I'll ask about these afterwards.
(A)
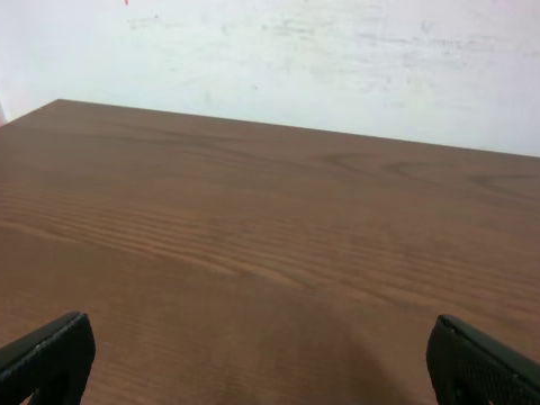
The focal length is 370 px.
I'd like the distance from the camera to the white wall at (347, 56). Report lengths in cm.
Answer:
58.1 cm.
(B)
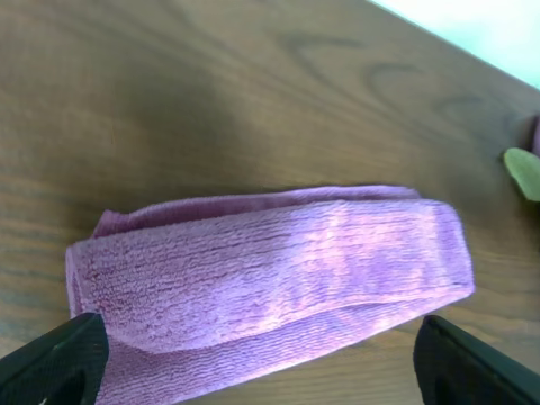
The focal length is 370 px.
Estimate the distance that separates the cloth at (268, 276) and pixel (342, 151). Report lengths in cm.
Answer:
14.5 cm.
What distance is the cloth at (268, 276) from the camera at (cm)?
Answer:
23.0 cm.
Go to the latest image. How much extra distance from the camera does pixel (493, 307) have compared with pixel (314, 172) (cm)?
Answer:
7.1 cm.
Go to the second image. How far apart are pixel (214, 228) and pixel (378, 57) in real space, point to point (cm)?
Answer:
27.8 cm.
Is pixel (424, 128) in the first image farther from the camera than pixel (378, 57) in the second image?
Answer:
Yes.
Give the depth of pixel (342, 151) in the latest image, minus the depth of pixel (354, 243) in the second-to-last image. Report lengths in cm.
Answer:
-5.6 cm.
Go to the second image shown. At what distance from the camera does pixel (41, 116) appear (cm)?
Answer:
20.8 cm.
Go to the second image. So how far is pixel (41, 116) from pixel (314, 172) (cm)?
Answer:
19.6 cm.
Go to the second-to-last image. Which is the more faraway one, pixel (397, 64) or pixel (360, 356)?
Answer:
Pixel (397, 64).
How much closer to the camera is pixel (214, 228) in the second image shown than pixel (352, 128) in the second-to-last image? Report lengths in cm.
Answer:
41.7 cm.
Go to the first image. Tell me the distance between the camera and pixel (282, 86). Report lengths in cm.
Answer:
62.7 cm.
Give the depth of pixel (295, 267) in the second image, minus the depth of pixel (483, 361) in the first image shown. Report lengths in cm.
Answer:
17.0 cm.
